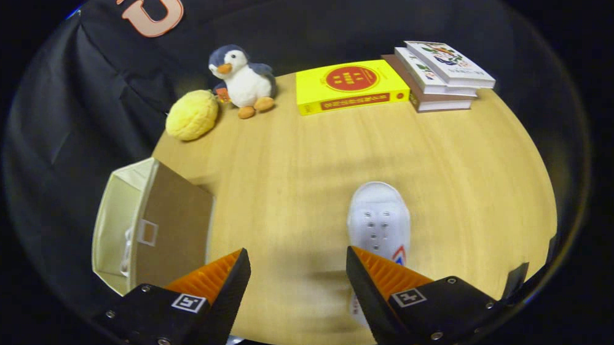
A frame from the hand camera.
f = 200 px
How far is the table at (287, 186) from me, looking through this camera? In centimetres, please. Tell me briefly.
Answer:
The estimated depth of the table at (287, 186) from the camera is 36.9 centimetres.
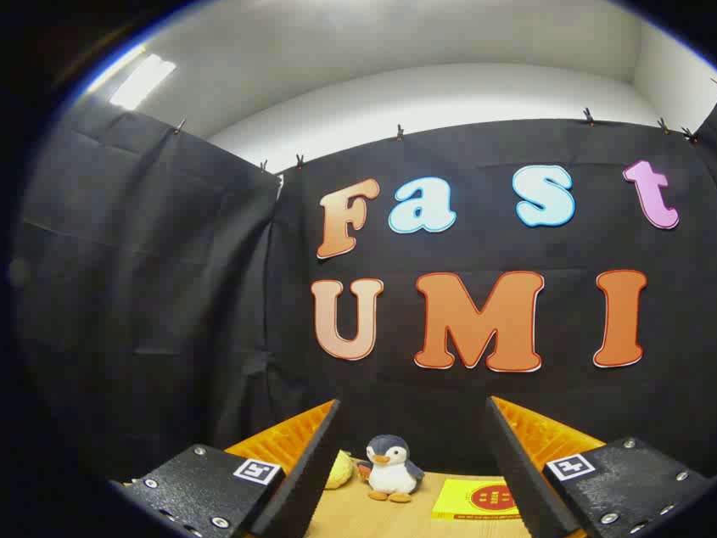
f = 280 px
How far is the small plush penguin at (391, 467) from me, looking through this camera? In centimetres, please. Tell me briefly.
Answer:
The estimated depth of the small plush penguin at (391, 467) from the camera is 47.7 centimetres.
